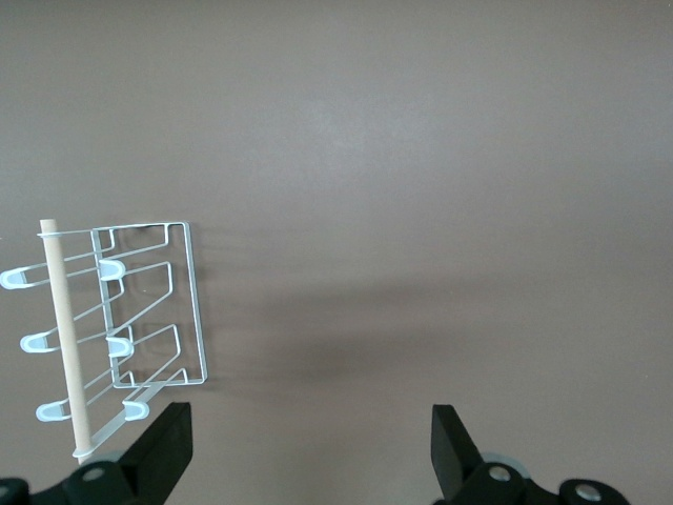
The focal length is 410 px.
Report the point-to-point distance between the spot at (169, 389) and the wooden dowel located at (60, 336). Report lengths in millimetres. 223 millimeters.
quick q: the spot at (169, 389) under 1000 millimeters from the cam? Yes.
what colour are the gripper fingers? black
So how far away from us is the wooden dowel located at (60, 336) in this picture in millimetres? 392 millimeters.
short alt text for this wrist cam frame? White wire rack on a plain grey surface
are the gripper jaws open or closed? open
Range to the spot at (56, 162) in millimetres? 543 millimeters.
